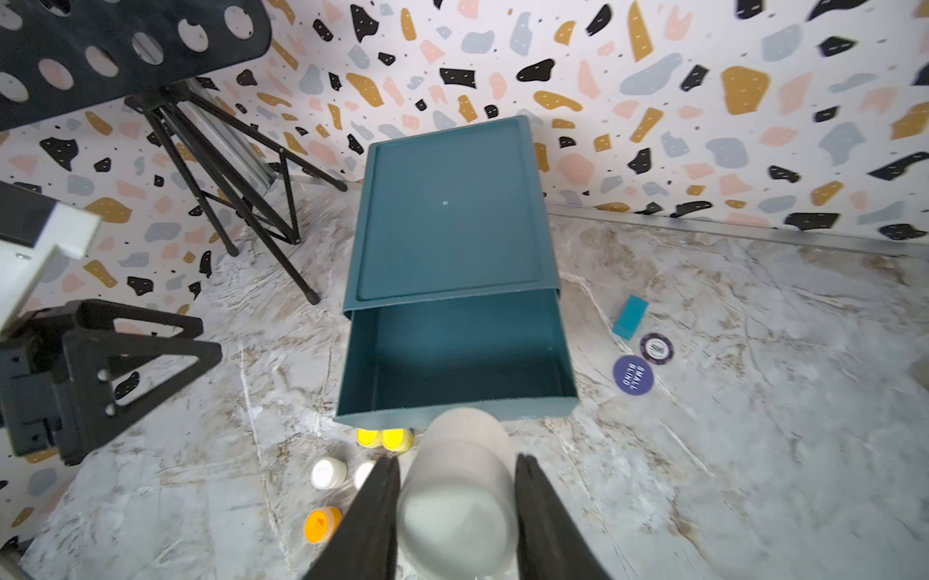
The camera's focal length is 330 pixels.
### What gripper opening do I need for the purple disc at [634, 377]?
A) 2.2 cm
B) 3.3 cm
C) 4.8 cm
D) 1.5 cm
C)

